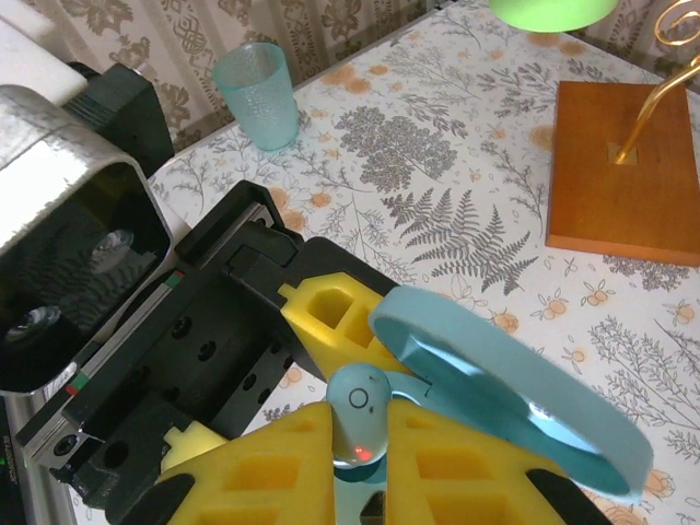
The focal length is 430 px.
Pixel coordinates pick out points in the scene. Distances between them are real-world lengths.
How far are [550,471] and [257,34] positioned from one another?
24.66 inches

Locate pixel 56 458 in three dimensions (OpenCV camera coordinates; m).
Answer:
(-0.075, 0.050, 0.107)

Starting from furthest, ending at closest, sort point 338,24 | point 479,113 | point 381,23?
point 381,23 > point 338,24 > point 479,113

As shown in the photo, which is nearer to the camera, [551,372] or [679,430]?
[551,372]

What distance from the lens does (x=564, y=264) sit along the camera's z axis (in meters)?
0.37

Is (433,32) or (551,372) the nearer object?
(551,372)

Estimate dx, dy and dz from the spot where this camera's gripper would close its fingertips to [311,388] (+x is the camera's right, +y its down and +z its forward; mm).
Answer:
(-35, 68, 255)

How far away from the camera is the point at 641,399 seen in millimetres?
306

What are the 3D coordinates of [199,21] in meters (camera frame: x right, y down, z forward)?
(-0.187, -0.294, 0.515)

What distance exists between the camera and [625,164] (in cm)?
39.7

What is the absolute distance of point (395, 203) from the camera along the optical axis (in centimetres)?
43.6

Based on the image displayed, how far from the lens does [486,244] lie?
39.4cm

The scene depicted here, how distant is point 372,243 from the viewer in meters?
0.41

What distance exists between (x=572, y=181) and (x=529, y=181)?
0.04 m

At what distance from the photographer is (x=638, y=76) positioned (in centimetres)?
47.9

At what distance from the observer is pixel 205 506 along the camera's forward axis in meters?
0.06

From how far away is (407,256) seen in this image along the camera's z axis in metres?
0.40

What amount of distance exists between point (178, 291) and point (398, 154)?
1.286 feet

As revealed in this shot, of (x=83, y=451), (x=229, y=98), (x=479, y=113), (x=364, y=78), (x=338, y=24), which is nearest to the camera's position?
(x=83, y=451)

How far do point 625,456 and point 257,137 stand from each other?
471 millimetres

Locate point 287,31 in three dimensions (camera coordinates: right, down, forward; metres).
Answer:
(-0.091, -0.320, 0.587)

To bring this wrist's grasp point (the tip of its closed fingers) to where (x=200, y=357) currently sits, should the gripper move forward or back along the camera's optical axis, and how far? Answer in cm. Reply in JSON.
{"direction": "forward", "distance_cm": 3.3}

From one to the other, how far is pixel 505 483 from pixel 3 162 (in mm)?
85

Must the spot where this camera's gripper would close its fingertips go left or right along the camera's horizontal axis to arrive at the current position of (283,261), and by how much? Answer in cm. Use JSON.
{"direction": "left", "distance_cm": 2.1}

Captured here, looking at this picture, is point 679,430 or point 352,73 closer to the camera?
point 679,430

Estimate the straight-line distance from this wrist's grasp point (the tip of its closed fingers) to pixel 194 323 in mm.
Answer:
54

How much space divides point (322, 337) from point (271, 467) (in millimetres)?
41
